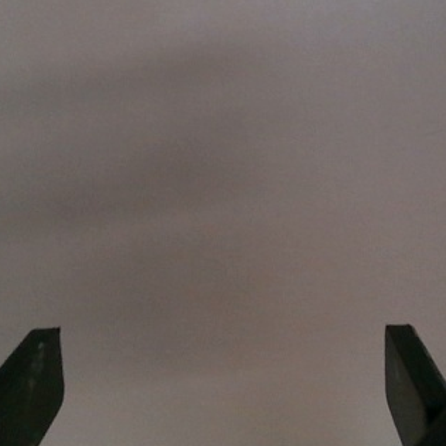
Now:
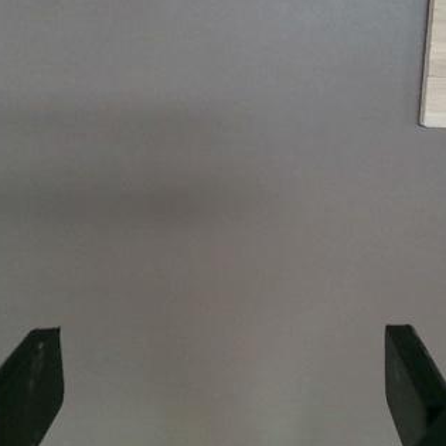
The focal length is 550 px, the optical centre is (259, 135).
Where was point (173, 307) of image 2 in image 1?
[254, 374]
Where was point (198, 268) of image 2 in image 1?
[273, 329]
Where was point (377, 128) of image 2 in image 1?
[442, 143]
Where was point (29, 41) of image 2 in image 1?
[37, 128]
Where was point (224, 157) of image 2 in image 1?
[276, 209]
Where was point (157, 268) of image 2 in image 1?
[229, 337]
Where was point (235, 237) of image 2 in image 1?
[306, 290]
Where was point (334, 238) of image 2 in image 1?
[416, 271]
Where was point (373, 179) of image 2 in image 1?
out of view
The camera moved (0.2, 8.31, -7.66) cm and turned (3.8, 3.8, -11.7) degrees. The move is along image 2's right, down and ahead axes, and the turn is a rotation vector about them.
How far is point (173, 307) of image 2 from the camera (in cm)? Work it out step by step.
In image 1: (254, 374)
Lens distortion: small
Without the rotation = (254, 374) rotated by (-3.8, -3.8, 11.7) degrees = (163, 410)
Parallax in y = 410 - 307 = 103 px
Pixels from centre = 410 - 135 = 275 px
Depth = (focal length * move down - pixels from centre * move ahead) / parallax = (550 * 8.31 - 275 * (-7.66)) / 103 = (4570.5 - (-2106.5)) / 103 = 6677 / 103 = 64.8 cm
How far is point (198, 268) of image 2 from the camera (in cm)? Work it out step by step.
In image 1: (273, 329)
Lens distortion: small
Without the rotation = (273, 329) rotated by (-3.8, -3.8, 11.7) degrees = (192, 366)
Parallax in y = 366 - 268 = 98 px
Pixels from centre = 366 - 135 = 231 px
Depth = (focal length * move down - pixels from centre * move ahead) / parallax = (550 * 8.31 - 231 * (-7.66)) / 98 = (4570.5 - (-1769.46)) / 98 = 6339.96 / 98 = 64.7 cm
